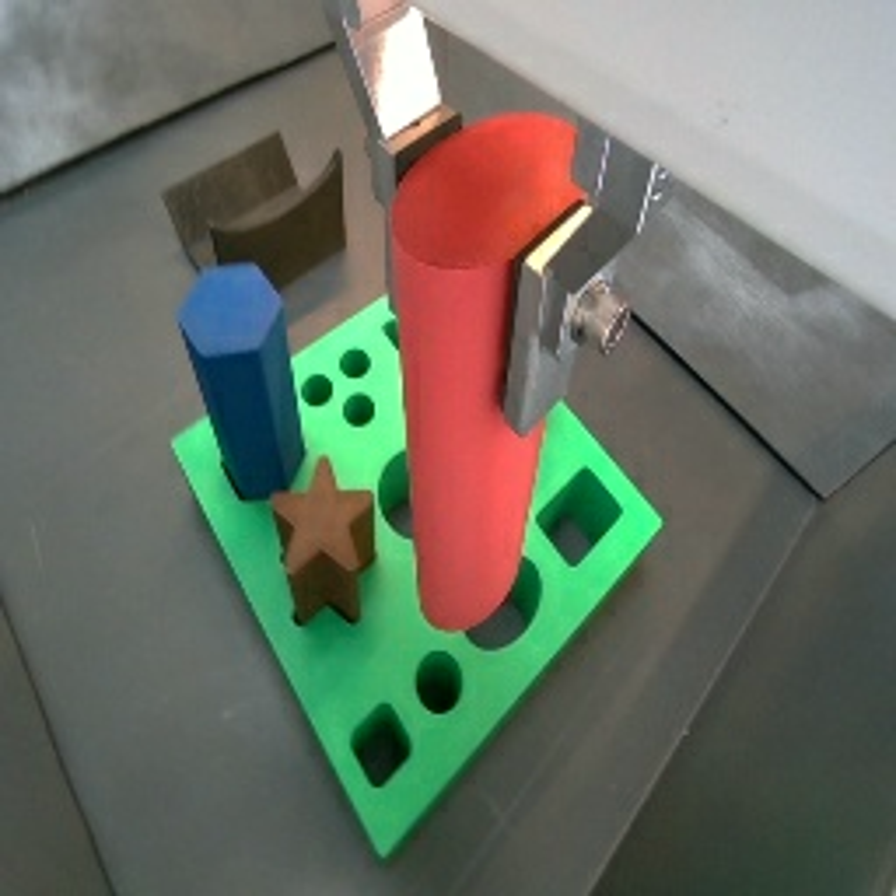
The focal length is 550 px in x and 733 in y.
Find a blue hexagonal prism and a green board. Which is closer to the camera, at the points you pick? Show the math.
Blue hexagonal prism: pixel (232, 323), depth ≈ 26.7 cm
Green board: pixel (400, 708), depth ≈ 29.5 cm
Comparison: 26.7 < 29.5
Answer: blue hexagonal prism
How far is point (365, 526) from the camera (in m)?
0.30
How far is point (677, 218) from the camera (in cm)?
48.6
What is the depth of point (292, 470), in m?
0.34
